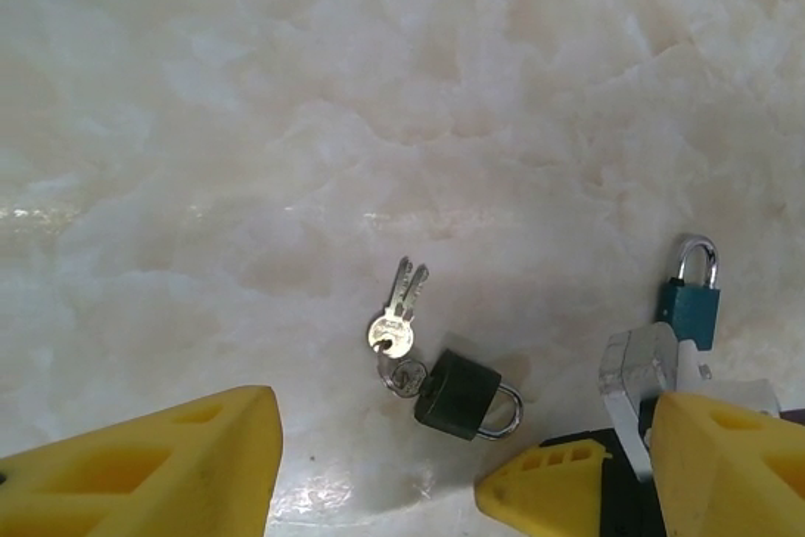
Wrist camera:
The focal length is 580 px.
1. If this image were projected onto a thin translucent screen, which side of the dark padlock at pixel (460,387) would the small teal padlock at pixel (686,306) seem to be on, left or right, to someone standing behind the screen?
left
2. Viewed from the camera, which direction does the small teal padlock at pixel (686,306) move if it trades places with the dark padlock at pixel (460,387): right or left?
left
